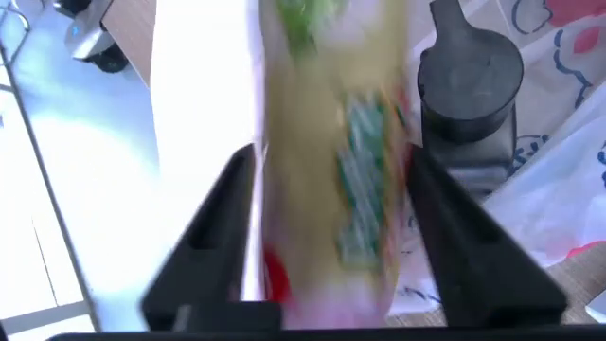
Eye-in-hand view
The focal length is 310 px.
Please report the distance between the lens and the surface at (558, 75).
176 millimeters

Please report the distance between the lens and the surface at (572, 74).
169 millimeters

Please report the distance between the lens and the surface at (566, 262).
169 millimeters

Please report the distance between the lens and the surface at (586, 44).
170 millimeters

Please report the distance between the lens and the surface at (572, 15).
178 millimeters

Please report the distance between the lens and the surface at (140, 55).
375 millimeters

